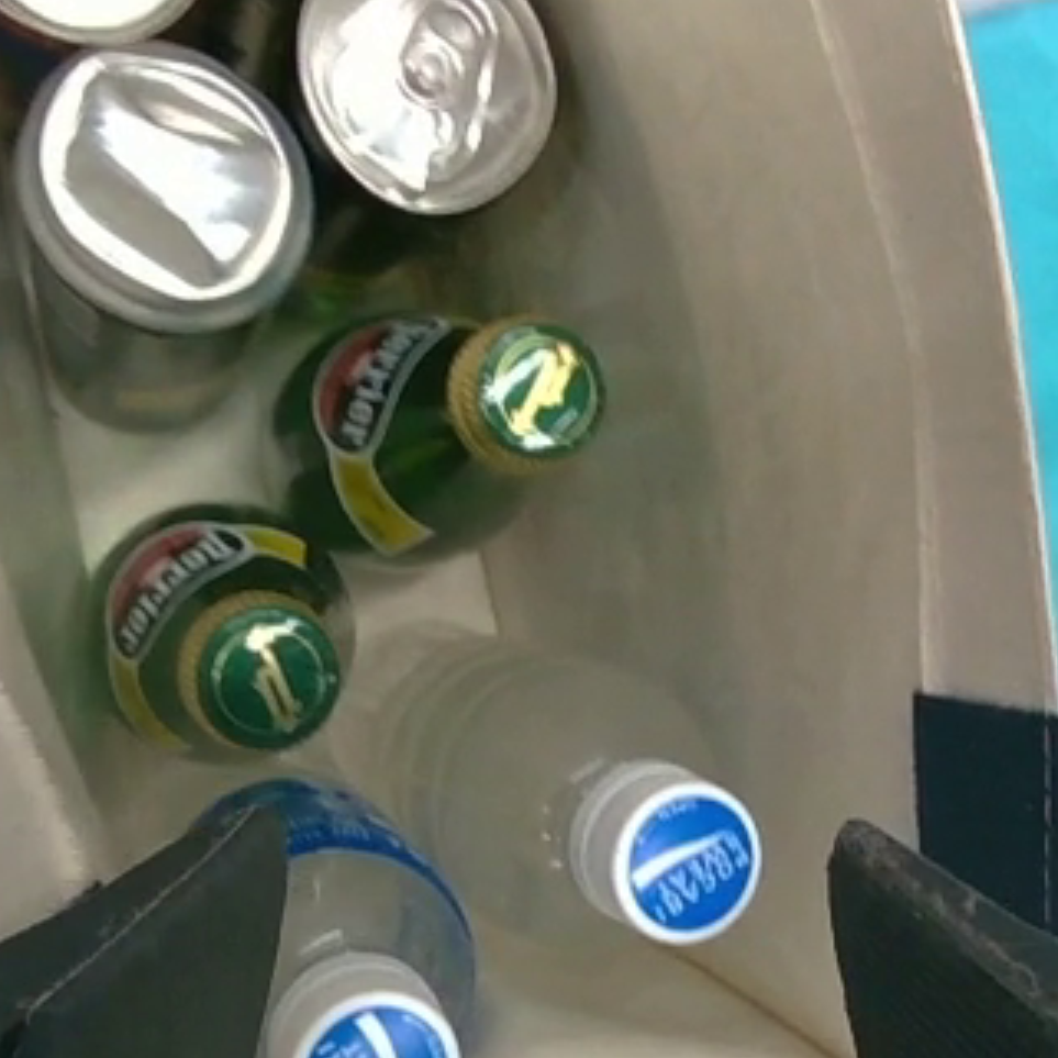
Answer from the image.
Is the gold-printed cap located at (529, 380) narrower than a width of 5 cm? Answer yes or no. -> Yes.
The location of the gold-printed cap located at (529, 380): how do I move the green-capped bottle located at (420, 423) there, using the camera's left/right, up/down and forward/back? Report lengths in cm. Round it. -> right by 2; up by 0; back by 4
